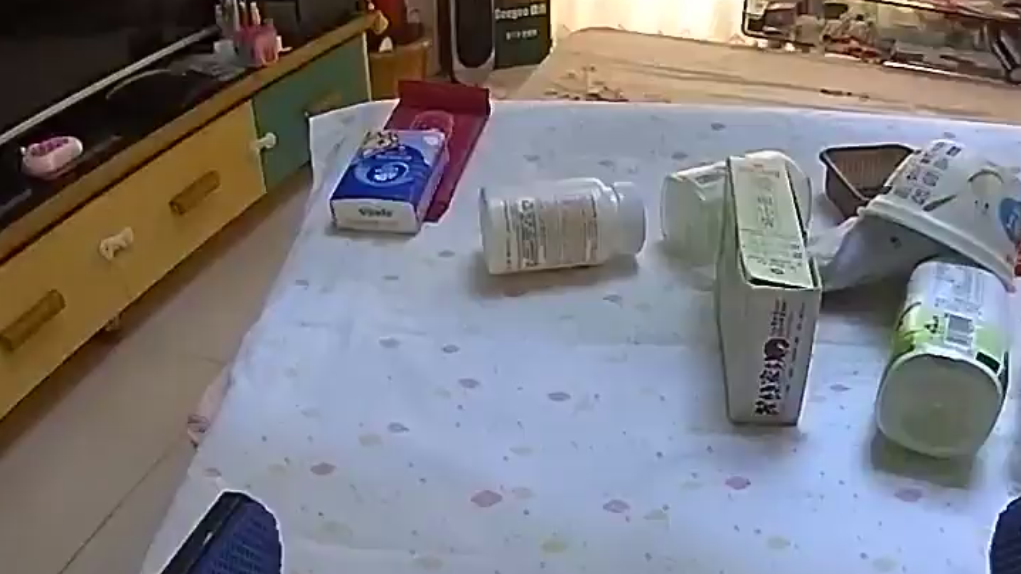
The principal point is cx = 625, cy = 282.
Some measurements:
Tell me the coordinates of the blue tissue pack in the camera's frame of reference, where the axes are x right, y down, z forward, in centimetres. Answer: -14.2, -4.4, 50.5
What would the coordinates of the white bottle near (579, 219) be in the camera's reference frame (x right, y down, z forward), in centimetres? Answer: -2.2, -2.6, 45.6
